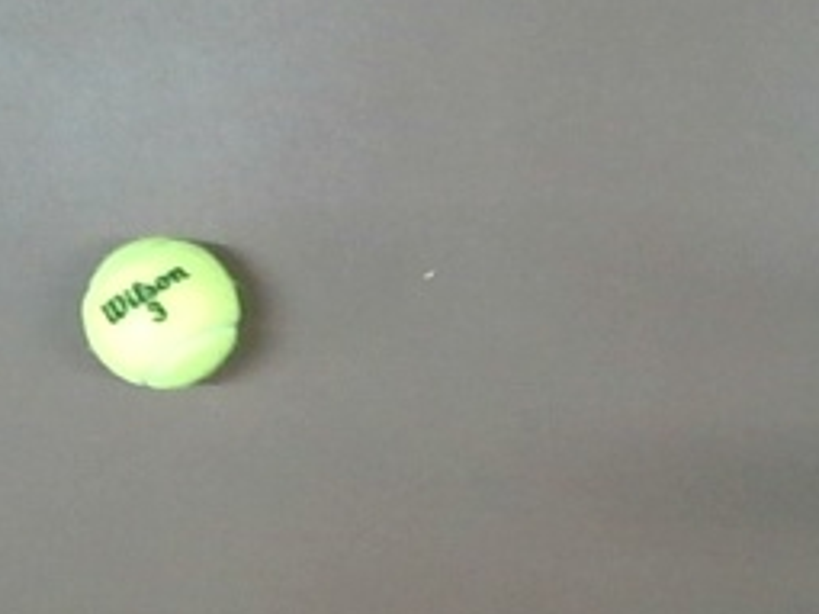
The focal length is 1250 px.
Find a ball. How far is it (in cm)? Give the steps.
Pixel: (158, 300)
Edge pixels: (85, 313), (239, 313)
Span in the image = 239 - 85 = 154 px
Physical span ~ 6.7 cm
Depth = focal length * physical span / span in the image = 1250 * 6.7 / 154 = 54.4 cm
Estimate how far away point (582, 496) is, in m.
0.608
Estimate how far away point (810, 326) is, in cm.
59.4
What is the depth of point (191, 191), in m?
0.598
